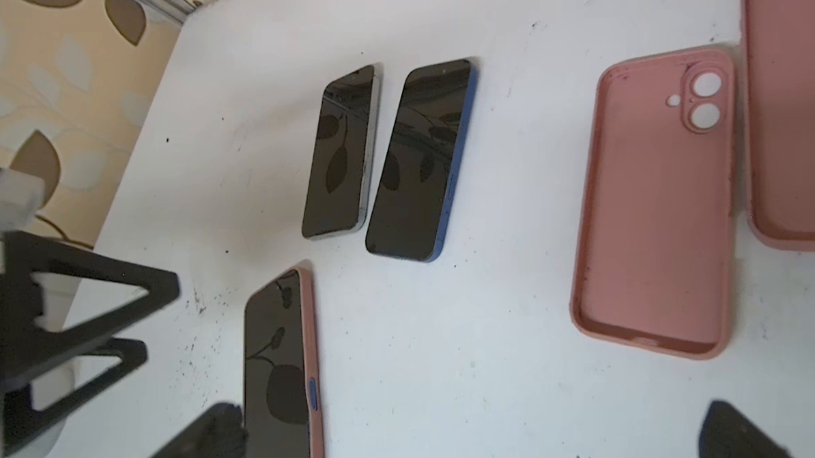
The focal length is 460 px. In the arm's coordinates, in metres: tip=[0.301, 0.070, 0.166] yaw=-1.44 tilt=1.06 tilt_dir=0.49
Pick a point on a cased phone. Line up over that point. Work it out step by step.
Cased phone: pixel (279, 386)
Spot straight below the gripper: (641, 429)
Offset right in the picture: about -0.255 m
Offset up in the picture: about 0.026 m
Picture right, in the arm's axes = (cos(yaw), sin(yaw)) = (cos(-1.44), sin(-1.44)) = (0.130, -0.991)
Picture up, in the arm's axes = (-sin(yaw), cos(yaw)) = (0.991, 0.130)
Move = offset right * picture right + offset up * picture up = -0.255 * (0.130, -0.991) + 0.026 * (0.991, 0.130) = (-0.007, 0.256) m
New position = tip + move = (0.301, 0.070) + (-0.007, 0.256) = (0.294, 0.326) m
Length of the move = sqrt((-0.007)^2 + 0.256^2) = 0.256 m
Lined up already (within 0.02 m)? 0.256 >= 0.02, so no
